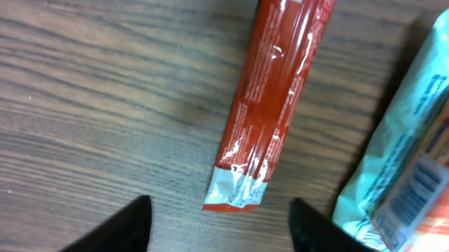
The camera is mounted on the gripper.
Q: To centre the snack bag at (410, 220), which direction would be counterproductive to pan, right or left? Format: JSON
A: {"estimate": "left"}
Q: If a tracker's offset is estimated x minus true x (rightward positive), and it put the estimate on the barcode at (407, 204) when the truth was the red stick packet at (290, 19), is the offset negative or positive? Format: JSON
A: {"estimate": "positive"}
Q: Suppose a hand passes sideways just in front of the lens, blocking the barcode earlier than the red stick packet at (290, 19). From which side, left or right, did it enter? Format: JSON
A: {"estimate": "right"}
